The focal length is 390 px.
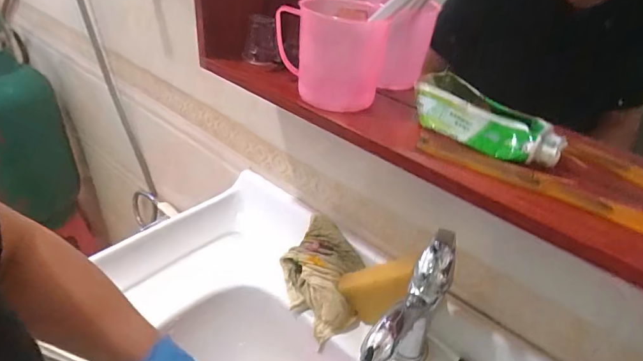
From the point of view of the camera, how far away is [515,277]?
0.48m

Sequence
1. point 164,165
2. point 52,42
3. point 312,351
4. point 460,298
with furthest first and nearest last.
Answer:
point 52,42 → point 164,165 → point 312,351 → point 460,298

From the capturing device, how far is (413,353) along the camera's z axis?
0.52 meters

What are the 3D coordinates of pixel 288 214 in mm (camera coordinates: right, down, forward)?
(-56, 60, 679)

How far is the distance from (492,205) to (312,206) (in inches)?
14.92

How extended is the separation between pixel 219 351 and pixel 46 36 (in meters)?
1.15

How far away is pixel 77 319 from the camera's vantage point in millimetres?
351

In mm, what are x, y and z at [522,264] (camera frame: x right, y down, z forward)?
(247, 103, 470)

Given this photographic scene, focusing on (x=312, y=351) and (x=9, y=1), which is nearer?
(x=312, y=351)

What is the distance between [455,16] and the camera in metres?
0.85

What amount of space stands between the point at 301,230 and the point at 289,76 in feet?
0.92

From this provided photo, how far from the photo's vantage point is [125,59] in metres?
0.93

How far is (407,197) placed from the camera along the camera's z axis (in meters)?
0.54

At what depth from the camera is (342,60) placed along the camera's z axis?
408mm

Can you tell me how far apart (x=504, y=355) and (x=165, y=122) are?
2.668 ft

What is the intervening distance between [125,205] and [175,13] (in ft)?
2.80

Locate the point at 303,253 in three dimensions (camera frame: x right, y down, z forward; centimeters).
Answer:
(-2.7, 11.1, 59.6)

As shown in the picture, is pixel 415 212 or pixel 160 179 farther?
pixel 160 179

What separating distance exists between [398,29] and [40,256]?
404mm

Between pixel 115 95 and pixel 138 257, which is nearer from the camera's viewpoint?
pixel 138 257

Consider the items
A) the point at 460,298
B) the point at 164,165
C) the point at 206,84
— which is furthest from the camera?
the point at 164,165

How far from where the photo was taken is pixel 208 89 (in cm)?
75.3

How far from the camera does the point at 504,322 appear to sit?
485 mm
